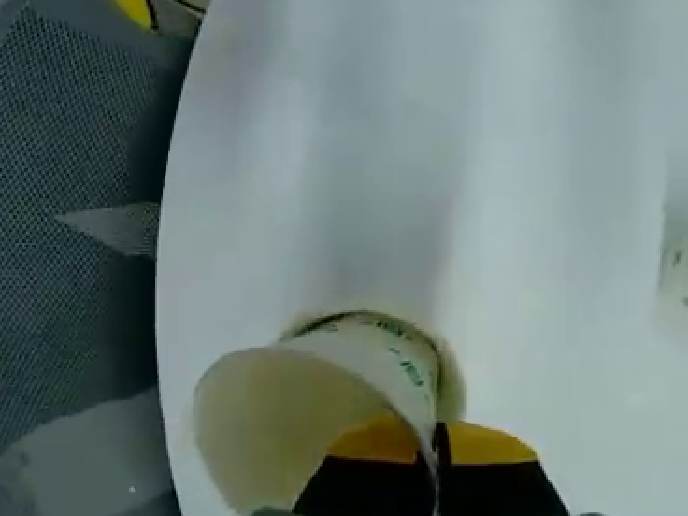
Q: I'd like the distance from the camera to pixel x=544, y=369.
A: 9 in.
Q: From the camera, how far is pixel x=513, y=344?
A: 9 in.
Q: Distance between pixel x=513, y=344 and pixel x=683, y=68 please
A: 10 in.
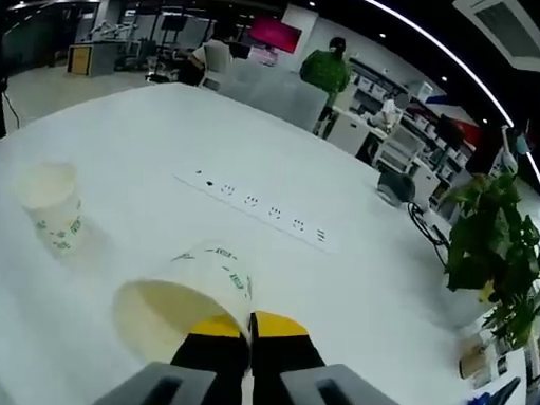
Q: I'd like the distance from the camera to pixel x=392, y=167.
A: 88 in.
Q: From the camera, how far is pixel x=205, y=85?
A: 69 in.
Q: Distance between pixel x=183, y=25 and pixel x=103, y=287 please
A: 158 in.
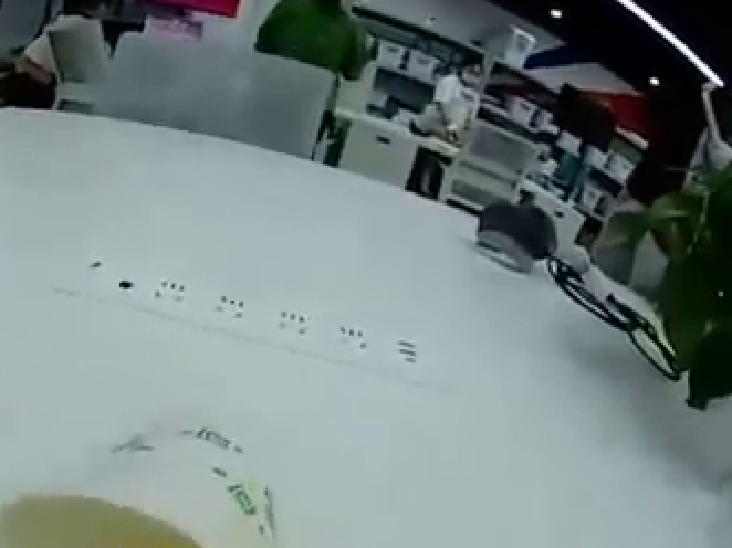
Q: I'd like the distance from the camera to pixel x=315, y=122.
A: 33 in.
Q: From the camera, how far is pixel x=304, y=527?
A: 7 in.
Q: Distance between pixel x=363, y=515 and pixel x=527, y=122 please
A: 185 in.
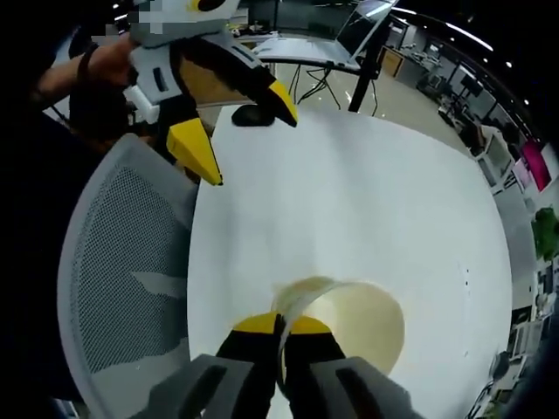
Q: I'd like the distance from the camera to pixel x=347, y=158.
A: 14 in.
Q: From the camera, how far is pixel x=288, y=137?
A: 14 in.
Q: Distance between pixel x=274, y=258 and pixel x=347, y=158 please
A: 10 in.
